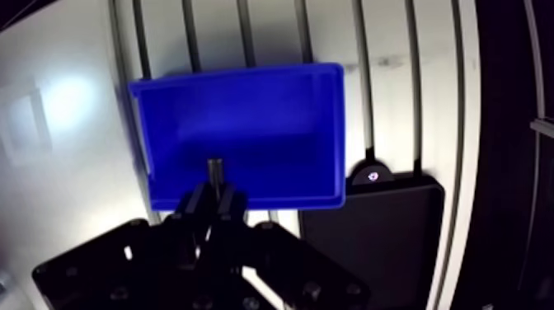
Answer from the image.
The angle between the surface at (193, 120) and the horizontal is 1°.
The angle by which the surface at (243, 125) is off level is 0°.
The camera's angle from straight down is 18°.
